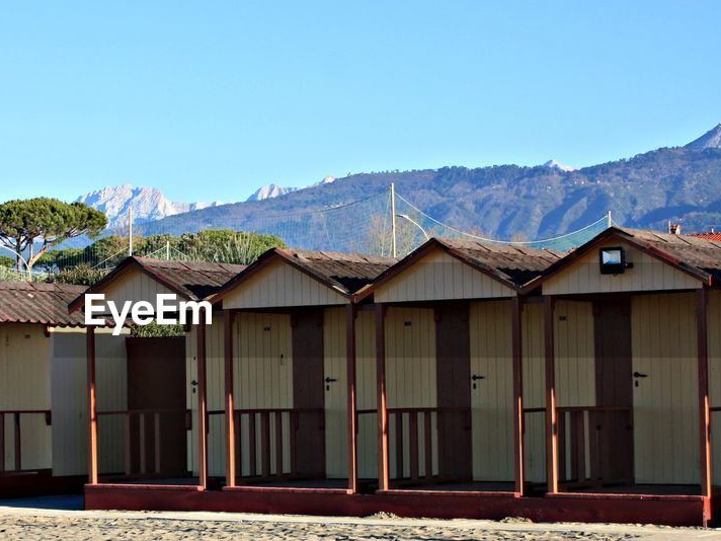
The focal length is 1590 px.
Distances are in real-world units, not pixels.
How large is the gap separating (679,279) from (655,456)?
2471 millimetres

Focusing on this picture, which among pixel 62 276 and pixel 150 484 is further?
pixel 62 276

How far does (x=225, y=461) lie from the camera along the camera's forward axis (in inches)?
699

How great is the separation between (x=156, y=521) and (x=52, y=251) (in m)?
46.5

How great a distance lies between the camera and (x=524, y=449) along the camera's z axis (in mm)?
15637

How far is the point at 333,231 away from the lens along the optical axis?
58.4 metres

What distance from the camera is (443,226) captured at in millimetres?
32953

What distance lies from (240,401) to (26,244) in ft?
144

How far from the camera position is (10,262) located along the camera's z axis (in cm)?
4628

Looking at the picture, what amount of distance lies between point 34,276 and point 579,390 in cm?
2686

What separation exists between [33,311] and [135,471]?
2.34 meters

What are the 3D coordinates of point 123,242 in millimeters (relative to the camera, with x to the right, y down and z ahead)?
(-8426, -995, 56023)

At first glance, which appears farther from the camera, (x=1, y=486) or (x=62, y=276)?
(x=62, y=276)

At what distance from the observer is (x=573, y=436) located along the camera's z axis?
15.6m

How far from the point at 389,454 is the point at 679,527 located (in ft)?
14.3

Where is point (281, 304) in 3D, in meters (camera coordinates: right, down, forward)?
(-0.82, 0.35, 16.43)

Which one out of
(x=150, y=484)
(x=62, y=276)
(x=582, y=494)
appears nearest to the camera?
(x=582, y=494)

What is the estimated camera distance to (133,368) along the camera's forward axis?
1985 cm

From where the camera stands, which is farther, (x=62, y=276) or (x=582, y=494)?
(x=62, y=276)

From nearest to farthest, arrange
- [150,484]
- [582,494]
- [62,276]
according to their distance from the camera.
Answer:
[582,494] < [150,484] < [62,276]

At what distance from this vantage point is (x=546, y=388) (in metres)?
14.7

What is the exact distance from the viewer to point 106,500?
56.9ft

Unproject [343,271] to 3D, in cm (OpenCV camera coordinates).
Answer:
(-18, 1, 1669)
